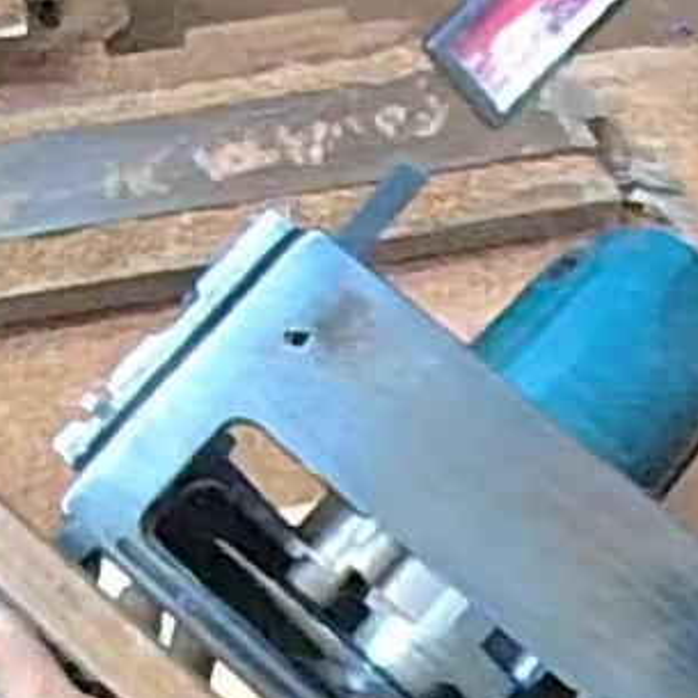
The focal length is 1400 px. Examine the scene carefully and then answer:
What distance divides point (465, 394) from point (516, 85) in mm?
123

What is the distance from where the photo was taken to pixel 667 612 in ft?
1.456

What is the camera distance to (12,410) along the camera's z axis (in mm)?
780

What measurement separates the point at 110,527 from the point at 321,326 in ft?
0.310

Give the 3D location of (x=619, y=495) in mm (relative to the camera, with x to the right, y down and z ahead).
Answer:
(85, 46, 452)

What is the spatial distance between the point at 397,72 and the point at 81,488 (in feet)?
1.434

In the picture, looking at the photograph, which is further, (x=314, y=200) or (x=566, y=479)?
(x=314, y=200)

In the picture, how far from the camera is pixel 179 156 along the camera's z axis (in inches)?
31.02

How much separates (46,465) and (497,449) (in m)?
0.395

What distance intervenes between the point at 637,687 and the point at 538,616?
1.42 inches

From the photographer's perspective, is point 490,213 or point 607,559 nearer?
point 607,559

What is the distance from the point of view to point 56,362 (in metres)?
0.790

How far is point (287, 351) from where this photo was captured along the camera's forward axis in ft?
1.498

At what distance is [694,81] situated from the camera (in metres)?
0.869

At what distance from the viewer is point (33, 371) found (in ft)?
2.583

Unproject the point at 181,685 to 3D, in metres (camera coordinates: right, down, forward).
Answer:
(-0.046, 0.093, 0.382)

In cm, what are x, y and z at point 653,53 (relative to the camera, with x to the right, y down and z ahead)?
(18.6, -18.1, 89.3)

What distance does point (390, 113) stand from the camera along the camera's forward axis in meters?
0.797

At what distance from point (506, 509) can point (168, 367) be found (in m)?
0.118

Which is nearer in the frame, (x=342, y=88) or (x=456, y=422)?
(x=456, y=422)

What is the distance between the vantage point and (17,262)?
2.530 feet
